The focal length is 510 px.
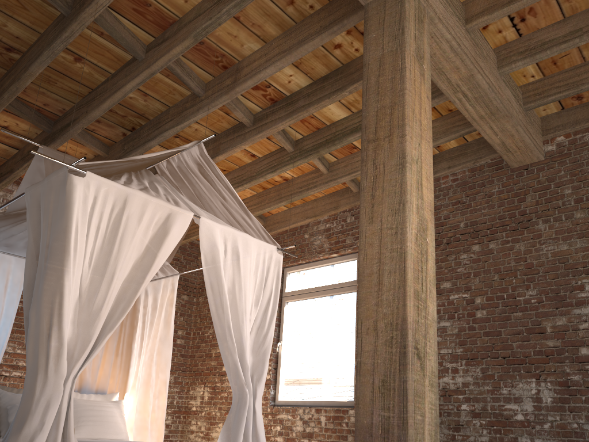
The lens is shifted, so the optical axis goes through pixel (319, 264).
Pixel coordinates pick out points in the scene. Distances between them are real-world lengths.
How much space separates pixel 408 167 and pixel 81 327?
6.64 ft

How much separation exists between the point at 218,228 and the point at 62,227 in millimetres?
1119

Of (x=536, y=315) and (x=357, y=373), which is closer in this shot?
(x=357, y=373)

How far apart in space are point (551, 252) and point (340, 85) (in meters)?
2.38

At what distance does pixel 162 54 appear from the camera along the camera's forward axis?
3.81 metres

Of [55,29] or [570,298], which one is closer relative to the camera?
[55,29]

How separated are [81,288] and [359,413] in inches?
69.6

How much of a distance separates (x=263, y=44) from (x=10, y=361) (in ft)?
14.6

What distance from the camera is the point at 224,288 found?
3.66 meters

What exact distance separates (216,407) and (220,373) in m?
0.44

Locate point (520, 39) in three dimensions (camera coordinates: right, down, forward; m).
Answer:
(1.54, -1.73, 3.90)

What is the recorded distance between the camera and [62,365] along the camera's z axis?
2.71m

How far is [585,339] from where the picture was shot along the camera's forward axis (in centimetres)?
420

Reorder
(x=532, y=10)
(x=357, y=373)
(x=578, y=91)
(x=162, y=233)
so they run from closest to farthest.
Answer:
(x=357, y=373)
(x=162, y=233)
(x=532, y=10)
(x=578, y=91)

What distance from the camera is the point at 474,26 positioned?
352 cm

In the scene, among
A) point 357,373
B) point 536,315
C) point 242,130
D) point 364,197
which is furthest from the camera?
point 242,130

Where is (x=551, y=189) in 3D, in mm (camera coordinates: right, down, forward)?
(2149, -698, 4704)

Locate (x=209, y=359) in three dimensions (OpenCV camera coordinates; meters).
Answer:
(-1.56, 1.35, 7.22)

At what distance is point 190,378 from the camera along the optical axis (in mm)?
7385

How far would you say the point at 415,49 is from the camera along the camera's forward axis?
9.26 feet

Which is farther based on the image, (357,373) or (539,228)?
(539,228)

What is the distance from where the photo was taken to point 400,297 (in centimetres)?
235

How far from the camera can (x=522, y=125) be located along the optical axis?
428 cm
